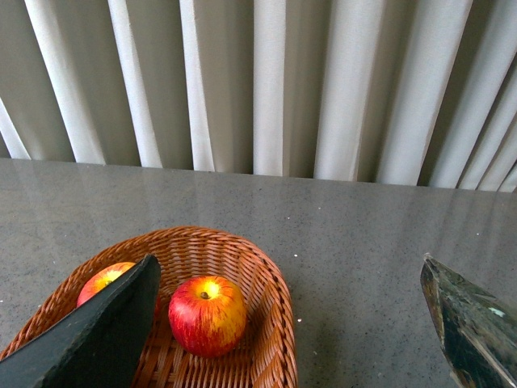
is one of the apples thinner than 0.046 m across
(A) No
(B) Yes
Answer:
(A) No
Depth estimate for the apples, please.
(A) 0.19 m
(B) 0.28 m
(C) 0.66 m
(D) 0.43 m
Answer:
(B) 0.28 m
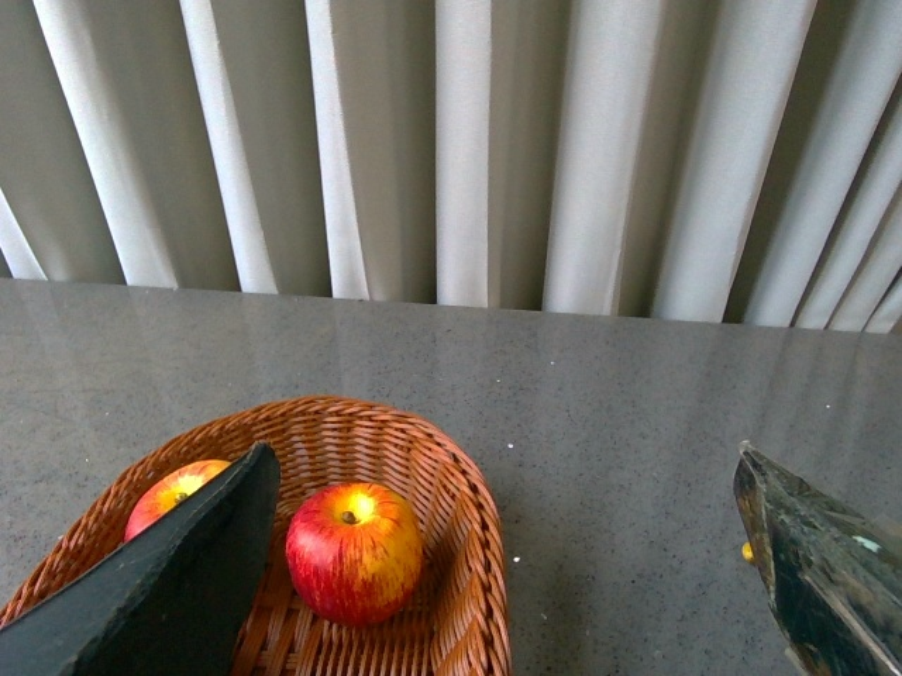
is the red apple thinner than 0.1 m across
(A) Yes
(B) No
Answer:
(A) Yes
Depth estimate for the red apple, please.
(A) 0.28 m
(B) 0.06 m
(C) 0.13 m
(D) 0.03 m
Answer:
(A) 0.28 m
